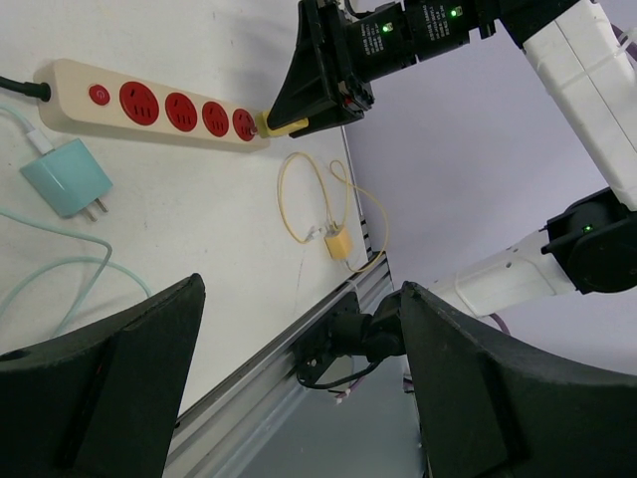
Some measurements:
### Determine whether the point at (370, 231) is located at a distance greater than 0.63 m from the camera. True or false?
true

